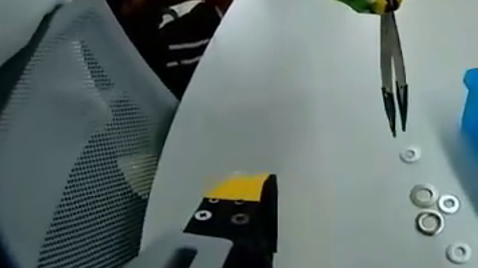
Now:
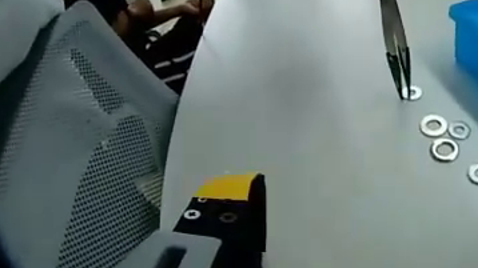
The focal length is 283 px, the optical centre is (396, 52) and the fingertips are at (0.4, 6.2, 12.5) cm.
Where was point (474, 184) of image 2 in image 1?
[452, 262]
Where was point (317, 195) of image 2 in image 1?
[296, 237]
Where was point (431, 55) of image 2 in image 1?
[437, 114]
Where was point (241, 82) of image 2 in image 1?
[241, 97]
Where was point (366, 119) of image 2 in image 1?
[359, 167]
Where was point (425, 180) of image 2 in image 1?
[405, 249]
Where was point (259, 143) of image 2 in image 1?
[255, 158]
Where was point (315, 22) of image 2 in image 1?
[325, 39]
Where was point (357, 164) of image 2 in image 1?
[340, 217]
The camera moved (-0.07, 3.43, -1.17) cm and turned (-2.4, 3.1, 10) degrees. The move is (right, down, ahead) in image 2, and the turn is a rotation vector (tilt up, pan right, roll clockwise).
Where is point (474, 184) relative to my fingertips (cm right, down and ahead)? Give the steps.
Match in image 1: (452, 262)
Lens distortion: too large to triangulate
Estimated depth ≈ 15.3 cm
Right of the camera ≈ 4.7 cm
Down from the camera ≈ 8.0 cm
From the fingertips = (right, down, depth) - fingertips = (4.7, 8.0, 15.3) - (0.4, 6.2, 12.5) = (4.3, 1.8, 2.8) cm
Between the fingers? no
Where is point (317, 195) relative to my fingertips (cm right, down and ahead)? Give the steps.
Match in image 1: (296, 237)
Lens distortion: too large to triangulate
Estimated depth ≈ 15.3 cm
Right of the camera ≈ -4.9 cm
Down from the camera ≈ 8.8 cm
From the fingertips = (right, down, depth) - fingertips = (-4.9, 8.8, 15.3) - (0.4, 6.2, 12.5) = (-5.3, 2.6, 2.8) cm
Between the fingers? no
